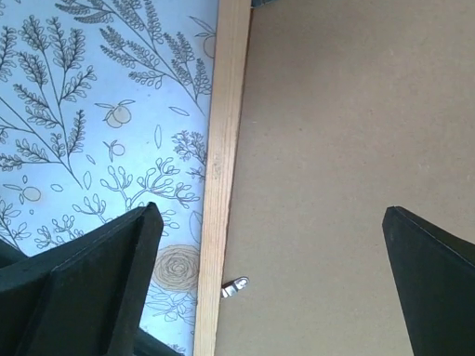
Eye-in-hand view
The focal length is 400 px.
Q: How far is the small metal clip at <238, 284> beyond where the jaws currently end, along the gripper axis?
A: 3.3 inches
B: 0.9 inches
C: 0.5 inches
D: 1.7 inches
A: B
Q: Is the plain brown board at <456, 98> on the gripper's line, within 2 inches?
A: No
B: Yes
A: A
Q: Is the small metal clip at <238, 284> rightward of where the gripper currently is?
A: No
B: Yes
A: A
